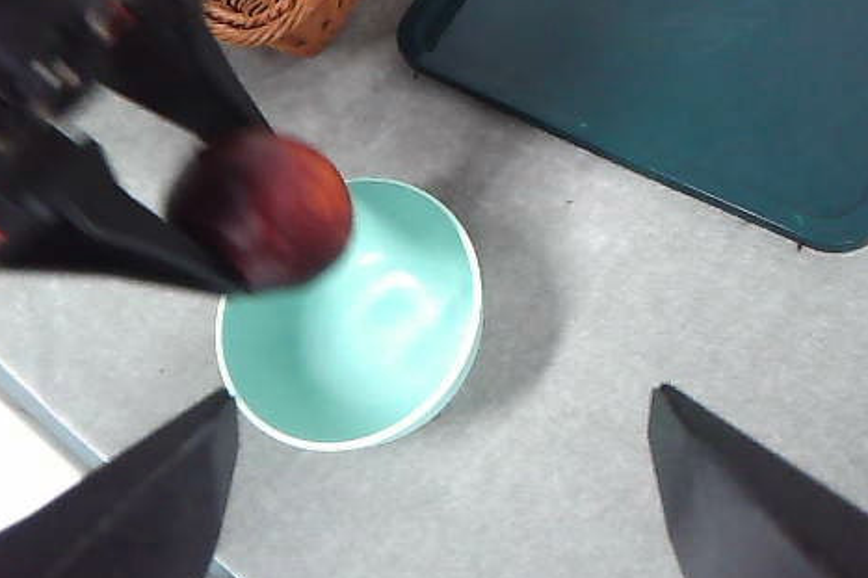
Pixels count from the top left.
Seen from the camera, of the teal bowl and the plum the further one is the teal bowl.
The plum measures 5.4 cm across.
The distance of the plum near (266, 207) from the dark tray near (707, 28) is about 25.9 cm.
